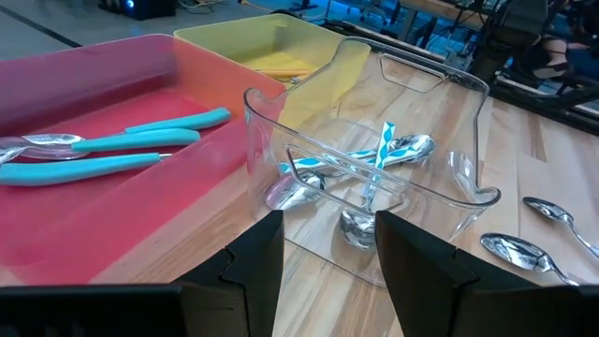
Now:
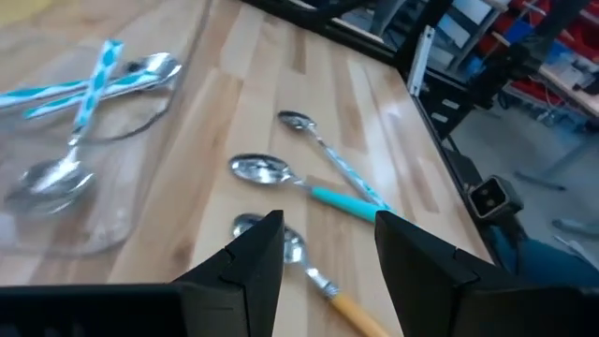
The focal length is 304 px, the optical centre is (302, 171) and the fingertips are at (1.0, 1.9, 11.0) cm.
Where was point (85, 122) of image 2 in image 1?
[379, 180]
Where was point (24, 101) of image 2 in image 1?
[341, 160]
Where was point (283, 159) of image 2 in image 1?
[538, 246]
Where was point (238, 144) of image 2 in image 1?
[487, 222]
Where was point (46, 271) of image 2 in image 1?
[357, 290]
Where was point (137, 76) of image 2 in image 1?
[403, 150]
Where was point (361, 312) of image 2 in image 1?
out of view
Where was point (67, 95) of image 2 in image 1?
[363, 160]
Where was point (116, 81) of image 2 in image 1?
[391, 153]
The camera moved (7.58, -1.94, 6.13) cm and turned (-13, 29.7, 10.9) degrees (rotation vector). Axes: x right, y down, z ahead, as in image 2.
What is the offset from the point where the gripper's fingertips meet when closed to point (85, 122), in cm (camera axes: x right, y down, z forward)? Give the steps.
Same point in image 1: (379, 180)
Lens distortion: small
Corrected for the turn = (379, 180) rotated by (13, -29.7, -10.9) degrees = (211, 109)
Parallax in x = 211 − 85 = 126 px
Pixels from centre = 211 − 302 = -91 px
Depth = (focal length × move right − pixels from centre × move ahead) / parallax = (304 × 7.58 − (-91) × 6.13) / 126 = (2304.32 − (-557.83)) / 126 = 2862.15 / 126 = 22.7 cm
Right of the camera ≈ -16.4 cm
Down from the camera ≈ -3.7 cm
From the fingertips = (right, down, depth) − fingertips = (-16.4, -3.7, 22.7) − (1.0, 1.9, 11.0) = (-17.4, -5.6, 11.7) cm
Between the fingers? no
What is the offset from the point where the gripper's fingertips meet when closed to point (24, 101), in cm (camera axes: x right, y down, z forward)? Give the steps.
Same point in image 1: (341, 160)
Lens distortion: small
Corrected for the turn = (341, 160) rotated by (13, -29.7, -10.9) degrees = (165, 93)
Parallax in x = 165 − 24 = 141 px
Pixels from centre = 165 − 302 = -137 px
Depth = (focal length × move right − pixels from centre × move ahead) / parallax = (304 × 7.58 − (-137) × 6.13) / 141 = (2304.32 − (-839.81)) / 141 = 3144.13 / 141 = 22.3 cm
Right of the camera ≈ -20.7 cm
Down from the camera ≈ -5.2 cm
From the fingertips = (right, down, depth) − fingertips = (-20.7, -5.2, 22.3) − (1.0, 1.9, 11.0) = (-21.7, -7.1, 11.3) cm
Between the fingers? no
